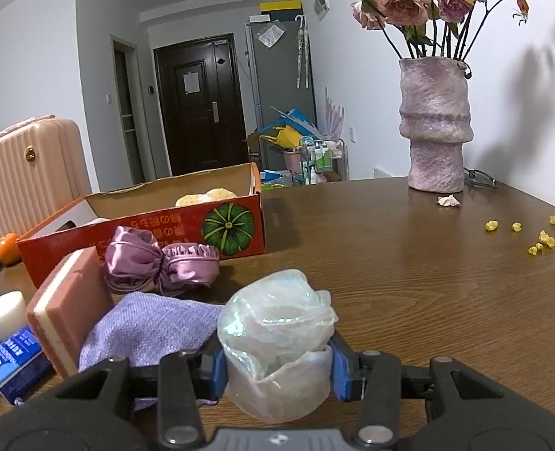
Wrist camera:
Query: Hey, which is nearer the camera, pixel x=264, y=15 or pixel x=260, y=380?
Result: pixel x=260, y=380
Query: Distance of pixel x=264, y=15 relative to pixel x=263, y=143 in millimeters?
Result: 1270
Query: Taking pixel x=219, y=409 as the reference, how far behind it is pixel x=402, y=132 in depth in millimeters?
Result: 390
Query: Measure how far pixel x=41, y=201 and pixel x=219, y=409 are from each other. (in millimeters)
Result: 547
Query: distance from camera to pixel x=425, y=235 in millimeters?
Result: 372
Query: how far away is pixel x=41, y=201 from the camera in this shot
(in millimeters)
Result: 498
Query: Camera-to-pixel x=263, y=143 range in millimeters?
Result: 3008
